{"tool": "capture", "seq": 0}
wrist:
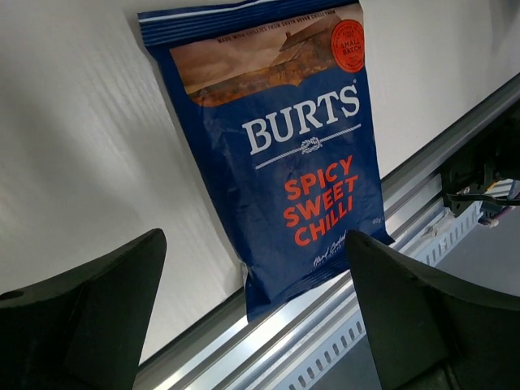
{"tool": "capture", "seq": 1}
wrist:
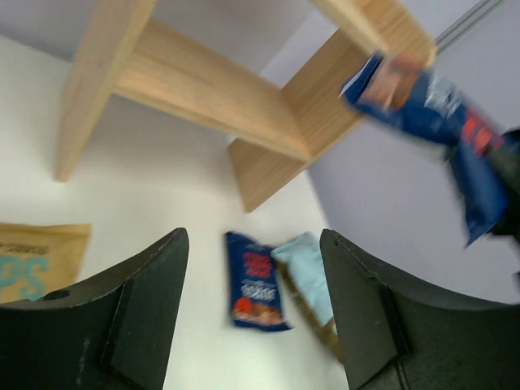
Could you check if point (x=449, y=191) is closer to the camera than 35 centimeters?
nope
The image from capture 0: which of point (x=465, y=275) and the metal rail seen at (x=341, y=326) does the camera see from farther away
point (x=465, y=275)
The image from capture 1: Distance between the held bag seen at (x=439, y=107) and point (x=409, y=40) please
33.6 centimeters
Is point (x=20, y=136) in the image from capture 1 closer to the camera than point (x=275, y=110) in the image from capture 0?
nope
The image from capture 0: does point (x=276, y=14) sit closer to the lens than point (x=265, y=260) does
yep
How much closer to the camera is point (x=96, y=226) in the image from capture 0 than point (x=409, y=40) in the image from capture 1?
33.8 centimeters
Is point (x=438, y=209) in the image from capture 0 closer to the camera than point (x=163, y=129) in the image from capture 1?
yep
